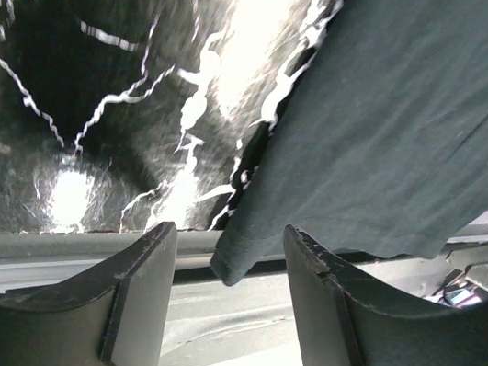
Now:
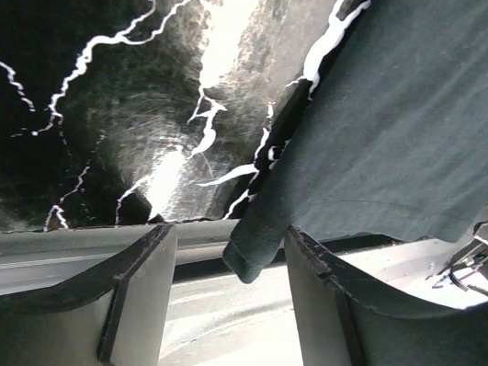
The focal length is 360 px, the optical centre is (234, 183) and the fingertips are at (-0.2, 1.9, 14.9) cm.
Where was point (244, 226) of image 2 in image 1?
[225, 236]
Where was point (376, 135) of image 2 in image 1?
[332, 162]
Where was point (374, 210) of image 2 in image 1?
[345, 226]
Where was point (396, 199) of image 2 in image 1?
[365, 217]
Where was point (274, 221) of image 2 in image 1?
[248, 232]
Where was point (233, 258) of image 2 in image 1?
[218, 265]
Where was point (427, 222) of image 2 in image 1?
[403, 240]
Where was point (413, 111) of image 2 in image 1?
[363, 143]
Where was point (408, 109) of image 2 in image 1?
[358, 141]
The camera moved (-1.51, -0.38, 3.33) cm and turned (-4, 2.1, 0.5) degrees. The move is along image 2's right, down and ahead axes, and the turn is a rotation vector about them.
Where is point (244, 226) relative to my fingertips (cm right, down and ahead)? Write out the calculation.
Same point in image 1: (225, 236)
Lens distortion: small
Corrected for the turn = (225, 236) rotated by (4, -2.1, -0.5) degrees = (212, 211)
Disparity in x = 212 - 244 = -32 px
Pixels from centre = 212 - 234 = -22 px
Depth = (focal length * move right - pixels from centre * move ahead) / disparity = (360 * (-1.51) - (-22) * 3.33) / (-32) = (-543.6 - (-73.26)) / (-32) = -470.34 / (-32) = 14.7 cm
Right of the camera = (x - centre x) * depth / focal length = (244 - 234) * 14.7 / 360 = 0.4 cm
Down from the camera = (y - centre y) * depth / focal length = (226 - 183) * 14.7 / 360 = 1.8 cm
Offset = (right, down, depth) - fingertips = (0.4, 1.8, 14.7) - (-0.2, 1.9, 14.9) = (0.6, -0.1, -0.2) cm
Between the fingers? yes
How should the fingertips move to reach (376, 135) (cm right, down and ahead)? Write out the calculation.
Same point in image 1: (332, 162)
Lens distortion: small
Corrected for the turn = (332, 162) rotated by (4, -2.1, -0.5) degrees = (318, 136)
Disparity in x = 318 - 376 = -58 px
Pixels from centre = 318 - 234 = 84 px
Depth = (focal length * move right - pixels from centre * move ahead) / disparity = (360 * (-1.51) - 84 * 3.33) / (-58) = (-543.6 - 279.72) / (-58) = -823.32 / (-58) = 14.2 cm
Right of the camera = (x - centre x) * depth / focal length = (376 - 234) * 14.2 / 360 = 5.6 cm
Down from the camera = (y - centre y) * depth / focal length = (135 - 183) * 14.2 / 360 = -1.9 cm
Offset = (right, down, depth) - fingertips = (5.6, -1.9, 14.2) - (-0.2, 1.9, 14.9) = (5.8, -3.8, -0.7) cm
Between the fingers? no
